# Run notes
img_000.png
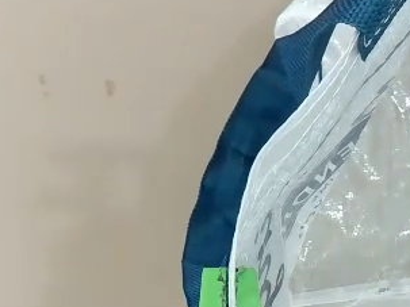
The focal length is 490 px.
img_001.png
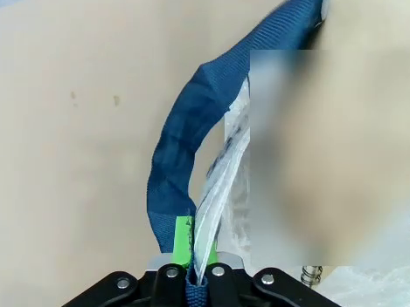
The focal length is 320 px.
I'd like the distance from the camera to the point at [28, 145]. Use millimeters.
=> Roughly 375 mm.
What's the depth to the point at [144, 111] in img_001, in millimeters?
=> Roughly 390 mm.
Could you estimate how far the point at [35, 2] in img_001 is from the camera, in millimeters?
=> Roughly 380 mm.
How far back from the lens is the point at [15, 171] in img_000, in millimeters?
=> Roughly 394 mm.
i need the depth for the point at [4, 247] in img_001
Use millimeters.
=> Roughly 367 mm.
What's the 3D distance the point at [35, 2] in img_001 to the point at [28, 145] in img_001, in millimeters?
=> Roughly 213 mm.
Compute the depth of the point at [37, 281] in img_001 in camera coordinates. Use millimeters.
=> Roughly 370 mm.
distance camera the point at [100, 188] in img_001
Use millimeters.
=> Roughly 383 mm.
